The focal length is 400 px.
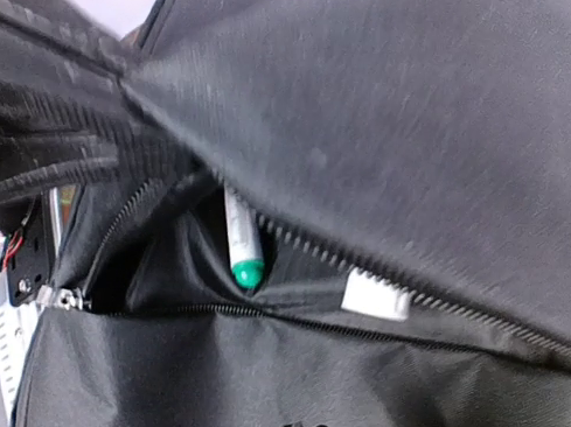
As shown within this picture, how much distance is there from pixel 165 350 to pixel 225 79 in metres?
0.120

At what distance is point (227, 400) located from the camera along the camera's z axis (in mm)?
146

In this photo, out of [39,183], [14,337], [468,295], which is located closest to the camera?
[468,295]

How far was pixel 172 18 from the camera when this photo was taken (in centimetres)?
20.8

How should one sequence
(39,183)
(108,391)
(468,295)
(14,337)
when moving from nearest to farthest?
(468,295) → (39,183) → (108,391) → (14,337)

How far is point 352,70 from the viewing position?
6.5 cm

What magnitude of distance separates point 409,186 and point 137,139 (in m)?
0.050

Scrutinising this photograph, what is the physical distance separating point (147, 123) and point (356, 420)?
11.7 cm

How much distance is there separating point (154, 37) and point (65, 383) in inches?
7.54

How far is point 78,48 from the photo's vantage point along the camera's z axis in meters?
0.065

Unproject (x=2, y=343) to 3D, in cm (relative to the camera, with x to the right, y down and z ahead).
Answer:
(-28.6, 12.7, 31.3)

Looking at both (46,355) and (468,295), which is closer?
(468,295)

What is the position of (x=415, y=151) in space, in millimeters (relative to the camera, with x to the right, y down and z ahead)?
(22, -11, 64)

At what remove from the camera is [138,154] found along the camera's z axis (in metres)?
0.076

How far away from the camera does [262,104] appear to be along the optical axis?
0.063 meters

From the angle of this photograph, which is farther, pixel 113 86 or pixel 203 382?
pixel 203 382

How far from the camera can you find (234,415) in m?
0.144

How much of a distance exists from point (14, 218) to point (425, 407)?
0.384 m

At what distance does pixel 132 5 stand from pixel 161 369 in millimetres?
433

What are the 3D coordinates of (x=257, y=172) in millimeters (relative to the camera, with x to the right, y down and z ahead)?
(-4, -7, 62)

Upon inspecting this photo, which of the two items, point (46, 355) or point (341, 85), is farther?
point (46, 355)

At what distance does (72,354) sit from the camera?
0.141 meters

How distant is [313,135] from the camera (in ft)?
0.206
